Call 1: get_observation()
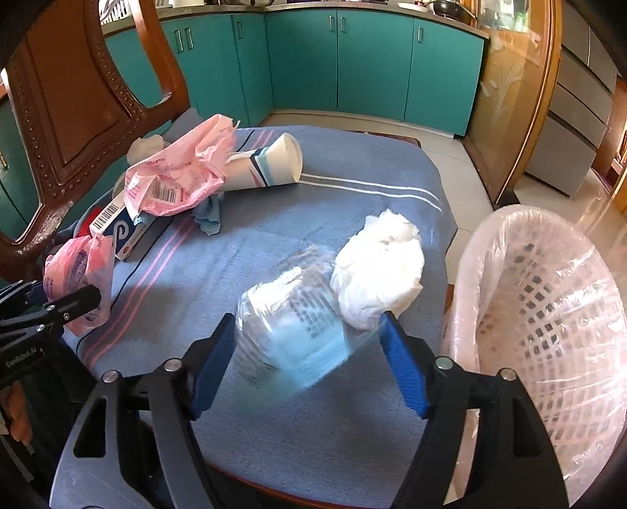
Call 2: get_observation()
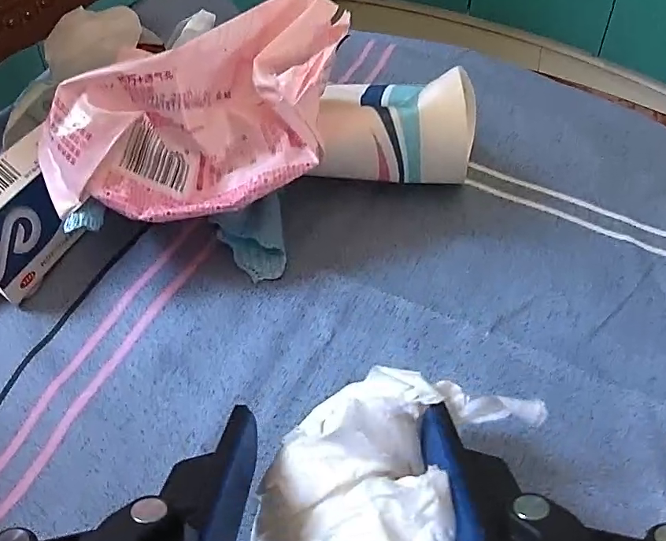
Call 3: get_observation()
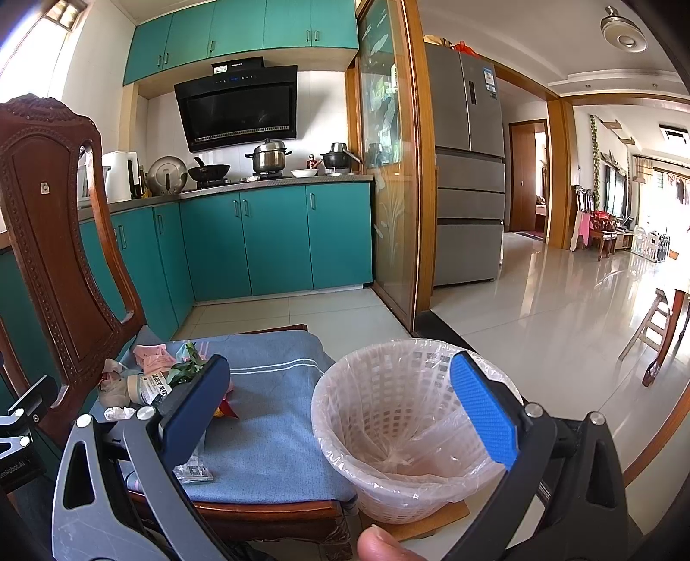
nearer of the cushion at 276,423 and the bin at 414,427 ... the cushion
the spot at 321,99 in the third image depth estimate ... 1.883 m
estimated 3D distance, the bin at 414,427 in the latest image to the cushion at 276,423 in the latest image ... 0.233 m
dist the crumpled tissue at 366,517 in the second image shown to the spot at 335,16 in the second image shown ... 0.179 m
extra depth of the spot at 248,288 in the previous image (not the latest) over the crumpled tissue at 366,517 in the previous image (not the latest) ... 0.098 m
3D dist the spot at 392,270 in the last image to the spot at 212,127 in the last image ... 1.719 m
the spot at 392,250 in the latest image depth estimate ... 1.532 m
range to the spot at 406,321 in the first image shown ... 0.143 m
